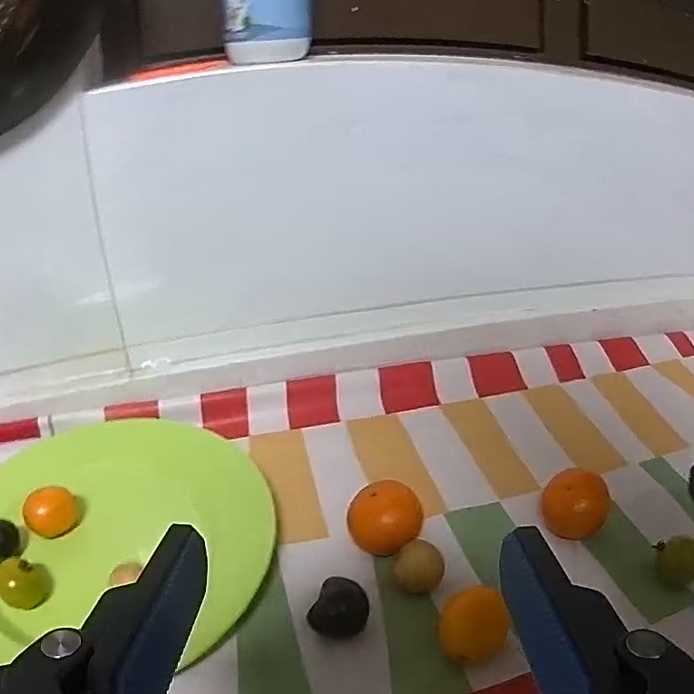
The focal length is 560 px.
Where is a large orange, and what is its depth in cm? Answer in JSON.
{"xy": [386, 514], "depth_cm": 28.2}
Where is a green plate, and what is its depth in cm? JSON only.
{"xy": [140, 478], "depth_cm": 34.0}
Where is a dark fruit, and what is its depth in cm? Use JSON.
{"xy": [341, 609], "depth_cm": 24.0}
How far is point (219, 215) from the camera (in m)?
0.353
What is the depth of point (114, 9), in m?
0.306
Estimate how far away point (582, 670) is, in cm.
6.9
